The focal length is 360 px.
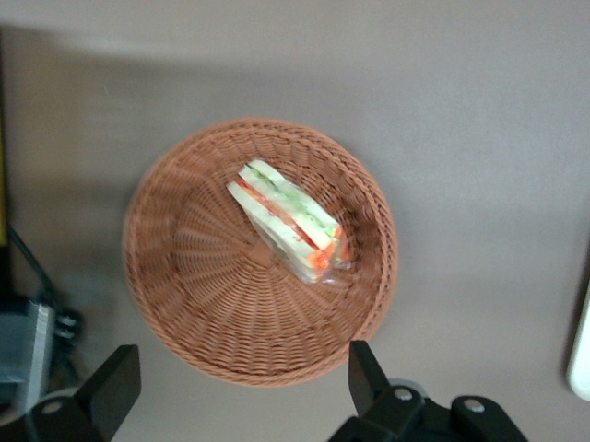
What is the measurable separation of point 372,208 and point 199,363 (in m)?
0.259

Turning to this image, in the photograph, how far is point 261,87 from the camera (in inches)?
15.86

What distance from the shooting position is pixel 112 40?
0.403 m

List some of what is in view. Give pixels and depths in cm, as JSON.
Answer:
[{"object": "round reddish-brown wicker basket", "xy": [230, 313], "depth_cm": 43.5}, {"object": "sandwich", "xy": [288, 219], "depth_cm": 31.3}]

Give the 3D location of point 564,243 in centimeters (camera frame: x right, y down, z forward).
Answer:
(31.3, 2.1, 41.7)

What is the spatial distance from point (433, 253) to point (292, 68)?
0.270 meters

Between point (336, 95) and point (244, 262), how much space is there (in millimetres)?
219

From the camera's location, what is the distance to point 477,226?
41.8 cm

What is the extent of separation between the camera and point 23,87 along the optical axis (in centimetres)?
41.6

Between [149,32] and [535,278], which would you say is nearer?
[149,32]

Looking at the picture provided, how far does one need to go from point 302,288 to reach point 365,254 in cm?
8.4

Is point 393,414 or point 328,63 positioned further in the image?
point 328,63

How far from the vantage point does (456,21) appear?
38.3cm

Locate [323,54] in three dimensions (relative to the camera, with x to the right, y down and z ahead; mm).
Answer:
(28, -189, 394)

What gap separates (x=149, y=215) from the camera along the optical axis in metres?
0.390

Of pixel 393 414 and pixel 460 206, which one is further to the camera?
pixel 460 206

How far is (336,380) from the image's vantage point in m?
0.458

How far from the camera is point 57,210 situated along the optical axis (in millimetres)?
438
